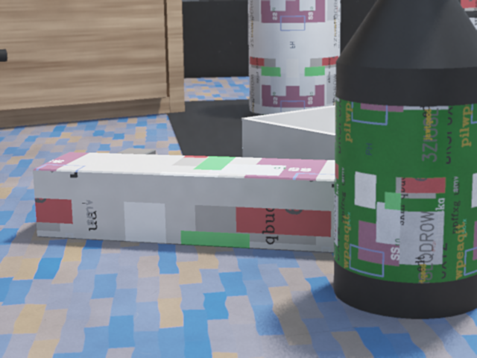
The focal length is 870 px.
**What's the distance from my viewpoint to the box at (x=188, y=201) in cm?**
approximately 43.4 centimeters

**From where the camera sits, does the spot at (x=380, y=303) lie nearer than the spot at (x=73, y=146)? (yes/no)**
yes

**I need to know if the spot at (x=439, y=222) is closer than 50 centimeters to the camera. (yes/no)**
yes

**How far apart are the spot at (x=464, y=156) and the spot at (x=380, y=303) in real space, point to point in cm?**
approximately 6.7 centimeters

**depth of the spot at (x=464, y=156)
In cm, please.**
approximately 32.9 centimeters

**Which one is closer up, the spot at (x=440, y=310) or the spot at (x=274, y=130)?**
the spot at (x=440, y=310)

